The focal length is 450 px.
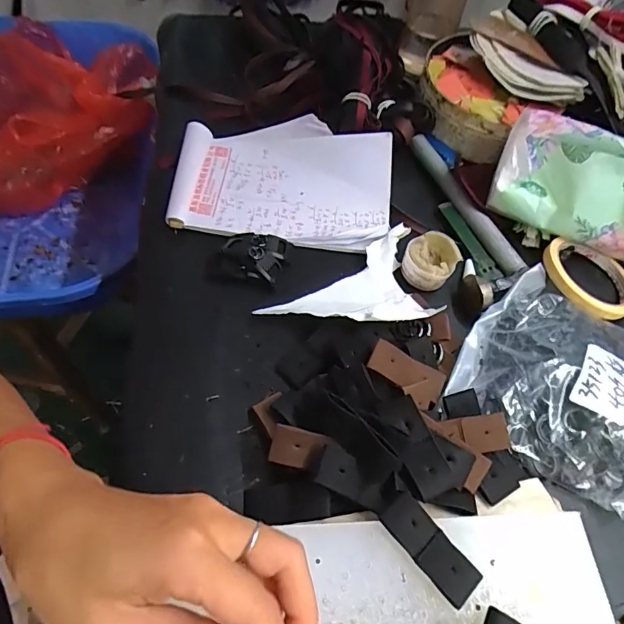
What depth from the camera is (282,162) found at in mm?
483

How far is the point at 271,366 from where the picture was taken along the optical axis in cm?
37.5

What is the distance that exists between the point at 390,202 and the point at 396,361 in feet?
0.617

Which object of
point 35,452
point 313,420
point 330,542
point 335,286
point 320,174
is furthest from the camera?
point 320,174

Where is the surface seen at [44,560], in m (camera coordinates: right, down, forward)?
(-0.103, 0.096, 0.176)

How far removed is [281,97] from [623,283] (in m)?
0.426

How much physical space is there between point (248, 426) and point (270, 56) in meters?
0.439

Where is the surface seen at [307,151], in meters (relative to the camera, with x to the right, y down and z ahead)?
(-0.005, -0.171, 0.482)

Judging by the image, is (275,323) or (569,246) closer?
(275,323)

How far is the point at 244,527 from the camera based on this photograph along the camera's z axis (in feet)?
0.635

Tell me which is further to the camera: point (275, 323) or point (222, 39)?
point (222, 39)

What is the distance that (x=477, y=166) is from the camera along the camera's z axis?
0.522 m

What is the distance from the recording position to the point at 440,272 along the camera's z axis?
0.406 m

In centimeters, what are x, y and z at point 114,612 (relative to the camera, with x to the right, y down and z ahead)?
(-7.4, 11.3, 17.1)

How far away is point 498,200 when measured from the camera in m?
0.447

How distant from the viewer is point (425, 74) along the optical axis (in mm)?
521

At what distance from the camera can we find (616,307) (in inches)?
16.15

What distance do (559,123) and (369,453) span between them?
357mm

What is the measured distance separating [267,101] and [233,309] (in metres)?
0.290

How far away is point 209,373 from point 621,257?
40.5 centimetres

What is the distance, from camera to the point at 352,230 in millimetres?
444

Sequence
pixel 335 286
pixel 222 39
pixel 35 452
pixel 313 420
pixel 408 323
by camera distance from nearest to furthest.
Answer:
pixel 35 452 < pixel 313 420 < pixel 408 323 < pixel 335 286 < pixel 222 39
